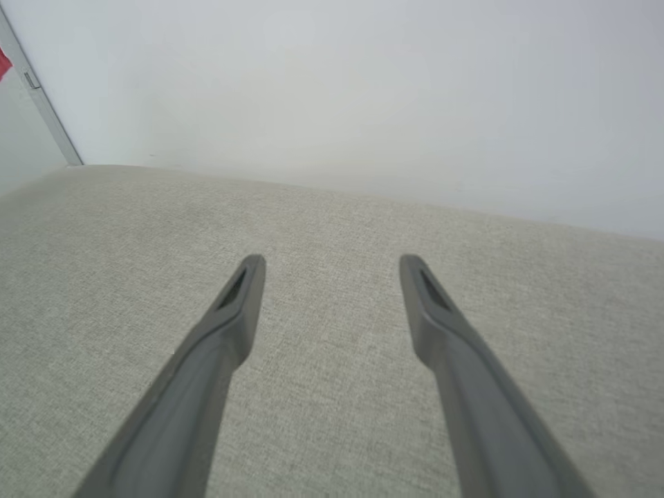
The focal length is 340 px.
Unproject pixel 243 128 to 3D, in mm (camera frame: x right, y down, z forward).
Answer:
(-156, -212, 587)

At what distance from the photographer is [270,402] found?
7.15 inches

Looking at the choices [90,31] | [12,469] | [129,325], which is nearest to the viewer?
[12,469]

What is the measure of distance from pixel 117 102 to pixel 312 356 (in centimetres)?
73.9

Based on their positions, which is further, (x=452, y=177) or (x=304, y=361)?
(x=452, y=177)

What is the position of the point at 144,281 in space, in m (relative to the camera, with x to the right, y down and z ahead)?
(-0.151, 0.026, 0.268)

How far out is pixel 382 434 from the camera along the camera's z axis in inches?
6.51

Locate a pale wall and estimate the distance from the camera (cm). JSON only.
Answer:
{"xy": [371, 90], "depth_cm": 46.7}

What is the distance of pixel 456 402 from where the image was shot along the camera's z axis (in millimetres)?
69

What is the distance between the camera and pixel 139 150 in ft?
2.412

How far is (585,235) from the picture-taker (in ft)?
0.976

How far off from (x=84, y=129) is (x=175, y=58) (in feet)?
1.272

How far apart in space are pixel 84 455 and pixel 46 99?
3.046 feet

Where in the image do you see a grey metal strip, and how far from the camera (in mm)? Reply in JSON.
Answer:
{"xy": [36, 90], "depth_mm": 736}

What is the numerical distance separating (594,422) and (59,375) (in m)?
0.303

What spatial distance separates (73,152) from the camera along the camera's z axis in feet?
2.746

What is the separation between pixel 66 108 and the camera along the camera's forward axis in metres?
0.753

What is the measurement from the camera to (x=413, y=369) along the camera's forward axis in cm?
19.1

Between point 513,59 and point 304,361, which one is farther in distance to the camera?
point 513,59
